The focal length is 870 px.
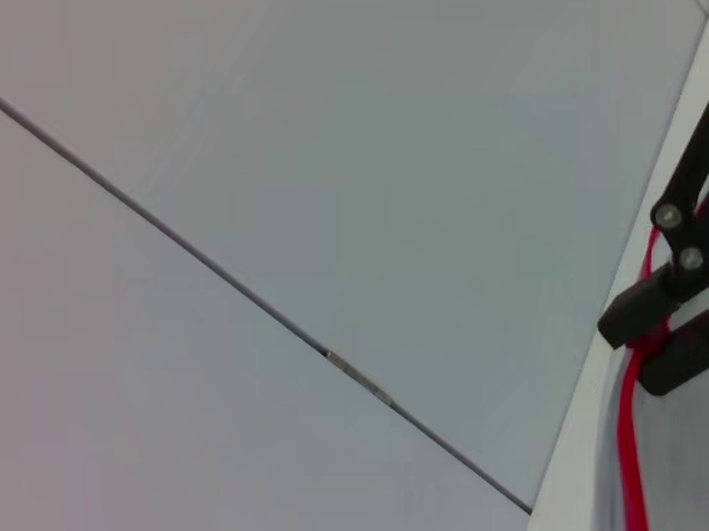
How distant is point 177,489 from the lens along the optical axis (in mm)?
380

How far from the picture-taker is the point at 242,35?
0.420 meters

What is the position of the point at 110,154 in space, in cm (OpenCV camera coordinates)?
(-10.3, -4.7, 37.5)

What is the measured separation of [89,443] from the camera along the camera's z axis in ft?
1.179

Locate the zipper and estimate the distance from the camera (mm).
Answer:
[630, 487], 463 mm

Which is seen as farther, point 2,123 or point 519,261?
point 519,261

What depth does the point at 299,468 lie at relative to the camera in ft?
1.370

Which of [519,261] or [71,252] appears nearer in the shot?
[71,252]

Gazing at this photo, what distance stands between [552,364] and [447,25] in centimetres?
21.2

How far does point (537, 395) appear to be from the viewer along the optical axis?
0.522 meters

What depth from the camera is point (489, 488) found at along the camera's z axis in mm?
492

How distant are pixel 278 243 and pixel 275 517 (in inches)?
5.01

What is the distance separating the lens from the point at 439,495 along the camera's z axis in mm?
469

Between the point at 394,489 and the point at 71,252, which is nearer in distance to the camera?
the point at 71,252

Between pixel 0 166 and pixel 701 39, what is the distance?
53.8 cm

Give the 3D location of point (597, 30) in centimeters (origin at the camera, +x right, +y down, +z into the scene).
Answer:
(16.5, -15.9, 59.1)

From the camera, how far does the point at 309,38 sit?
44.3 centimetres

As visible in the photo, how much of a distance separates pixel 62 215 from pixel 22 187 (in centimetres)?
1.8
